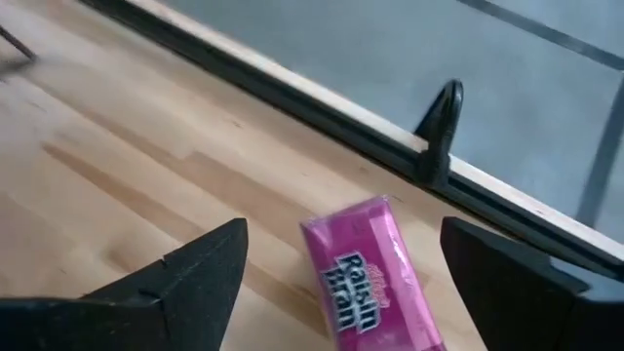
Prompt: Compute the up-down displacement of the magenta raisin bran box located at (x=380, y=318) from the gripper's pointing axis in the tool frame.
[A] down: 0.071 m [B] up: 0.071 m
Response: [A] down: 0.071 m

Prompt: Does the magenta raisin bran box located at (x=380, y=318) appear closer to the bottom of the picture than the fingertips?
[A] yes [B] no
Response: [A] yes

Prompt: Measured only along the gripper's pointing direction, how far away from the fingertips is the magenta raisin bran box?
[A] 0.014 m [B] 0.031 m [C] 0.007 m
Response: [B] 0.031 m

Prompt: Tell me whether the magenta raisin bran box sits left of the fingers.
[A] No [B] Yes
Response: [A] No

